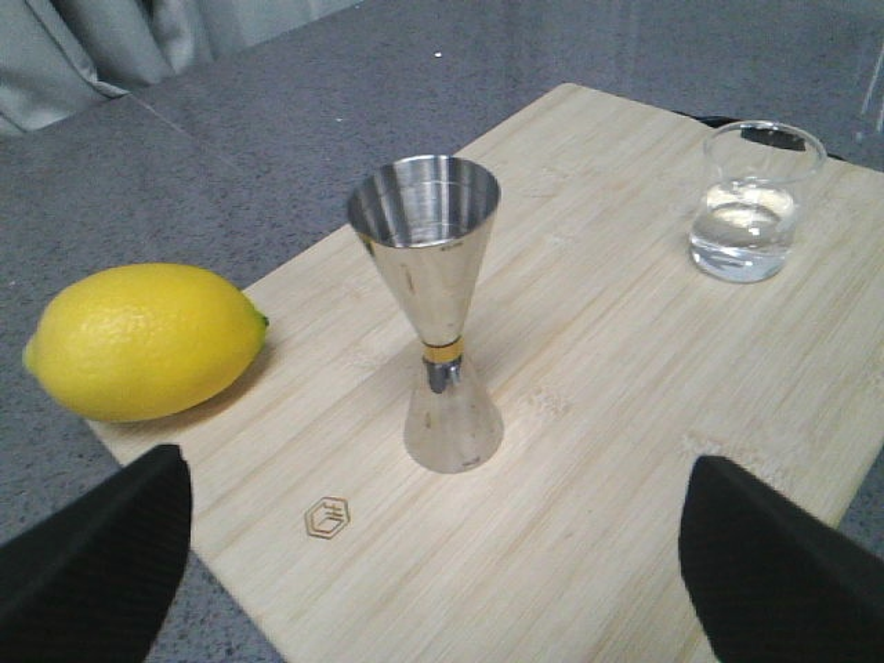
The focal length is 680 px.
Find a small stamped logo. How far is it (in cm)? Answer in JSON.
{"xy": [326, 520], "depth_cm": 25.7}
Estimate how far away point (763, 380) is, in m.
0.283
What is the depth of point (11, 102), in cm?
54.8
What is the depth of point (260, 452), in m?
0.282
